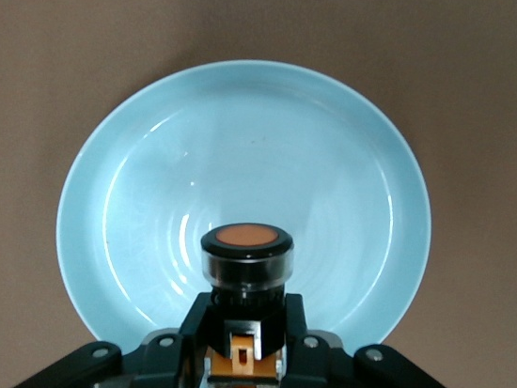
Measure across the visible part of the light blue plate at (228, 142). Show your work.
Actual span ≈ 17.8 cm
Opposite edges: (59, 206), (428, 206)
Span in the image = 428 - 59 = 369 px
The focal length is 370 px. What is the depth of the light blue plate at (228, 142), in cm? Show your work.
Depth = focal length × actual span / span in the image = 370 × 17.8 / 369 = 17.8 cm
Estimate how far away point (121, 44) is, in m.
0.165
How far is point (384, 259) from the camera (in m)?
0.203
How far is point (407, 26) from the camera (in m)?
0.175
